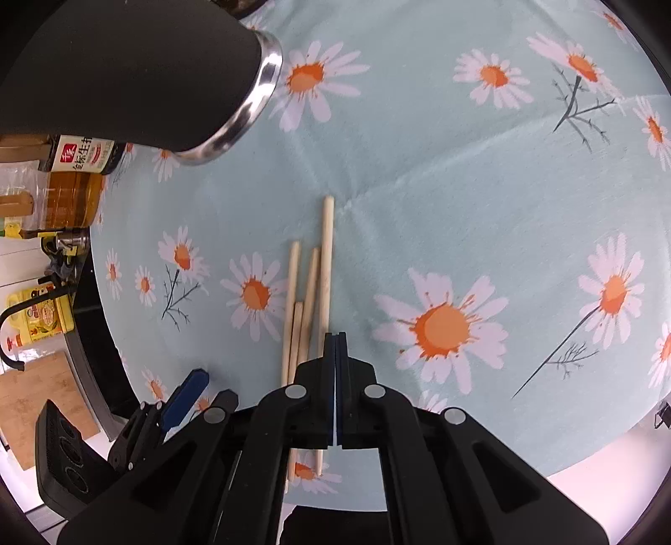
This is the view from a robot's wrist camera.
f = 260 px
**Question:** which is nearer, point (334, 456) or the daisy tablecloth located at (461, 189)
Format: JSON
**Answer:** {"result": "daisy tablecloth located at (461, 189)"}

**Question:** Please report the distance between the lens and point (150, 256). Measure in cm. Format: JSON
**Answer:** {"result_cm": 18.9}

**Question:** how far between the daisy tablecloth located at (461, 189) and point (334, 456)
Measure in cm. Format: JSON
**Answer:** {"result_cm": 17.9}

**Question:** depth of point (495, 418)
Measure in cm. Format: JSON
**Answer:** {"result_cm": 10.6}

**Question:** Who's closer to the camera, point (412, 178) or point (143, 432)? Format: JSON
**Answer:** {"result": "point (412, 178)"}

